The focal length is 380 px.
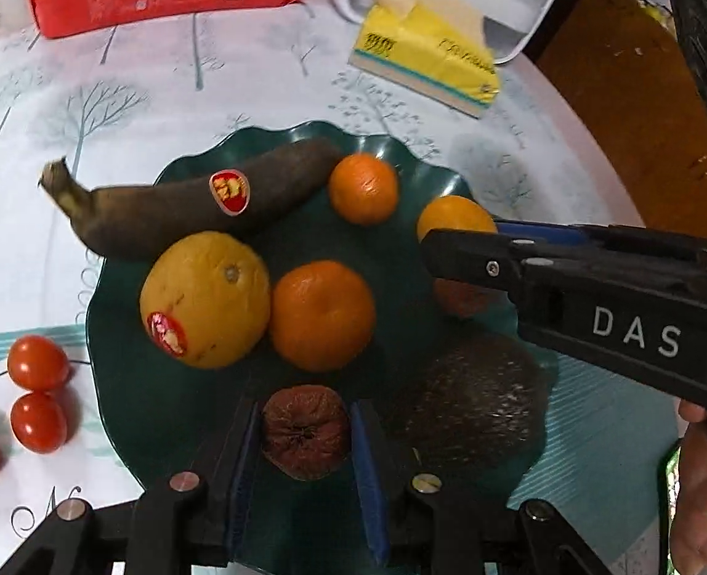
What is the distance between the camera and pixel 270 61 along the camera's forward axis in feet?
0.921

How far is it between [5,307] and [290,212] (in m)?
0.166

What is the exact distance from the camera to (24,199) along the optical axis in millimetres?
163

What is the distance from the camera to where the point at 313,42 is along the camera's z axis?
0.315m

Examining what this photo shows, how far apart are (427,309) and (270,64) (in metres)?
0.240

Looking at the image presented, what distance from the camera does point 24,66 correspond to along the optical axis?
0.209 metres

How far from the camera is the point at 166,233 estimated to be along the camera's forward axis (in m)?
0.137

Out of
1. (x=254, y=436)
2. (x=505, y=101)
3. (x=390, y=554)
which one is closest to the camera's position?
(x=390, y=554)

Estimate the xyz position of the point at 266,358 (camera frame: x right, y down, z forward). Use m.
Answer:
(-0.039, 0.032, 0.165)

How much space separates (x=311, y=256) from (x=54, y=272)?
0.141 metres

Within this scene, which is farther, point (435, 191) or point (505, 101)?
point (505, 101)

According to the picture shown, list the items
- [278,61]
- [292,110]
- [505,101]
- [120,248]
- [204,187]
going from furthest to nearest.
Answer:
1. [505,101]
2. [278,61]
3. [292,110]
4. [204,187]
5. [120,248]

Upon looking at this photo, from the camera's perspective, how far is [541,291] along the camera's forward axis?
72mm

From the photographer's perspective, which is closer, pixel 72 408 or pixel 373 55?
pixel 72 408

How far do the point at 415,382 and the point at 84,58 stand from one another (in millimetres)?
370

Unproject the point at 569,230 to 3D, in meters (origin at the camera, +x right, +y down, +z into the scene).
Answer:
(0.089, -0.024, 0.136)

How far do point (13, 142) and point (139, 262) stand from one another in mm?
183

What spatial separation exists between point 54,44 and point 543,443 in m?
0.516

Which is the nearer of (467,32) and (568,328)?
(568,328)

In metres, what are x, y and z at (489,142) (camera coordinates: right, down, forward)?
(0.129, -0.135, 0.320)

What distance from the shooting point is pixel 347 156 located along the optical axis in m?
0.198

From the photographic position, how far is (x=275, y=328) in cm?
14.6

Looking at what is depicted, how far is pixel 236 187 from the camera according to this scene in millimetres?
163
